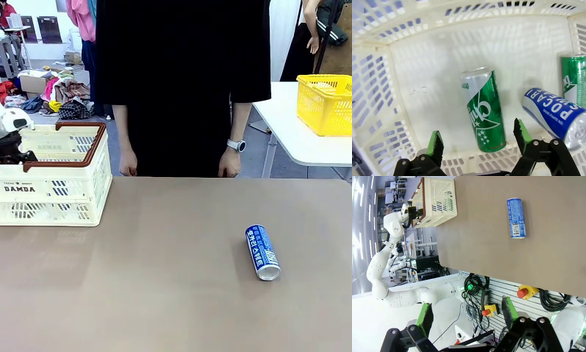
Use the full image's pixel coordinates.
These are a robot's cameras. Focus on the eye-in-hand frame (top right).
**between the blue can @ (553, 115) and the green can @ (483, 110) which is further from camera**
the green can

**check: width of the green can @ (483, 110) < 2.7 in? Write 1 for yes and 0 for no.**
1

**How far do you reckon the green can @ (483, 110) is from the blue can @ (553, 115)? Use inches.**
approximately 3.7 in

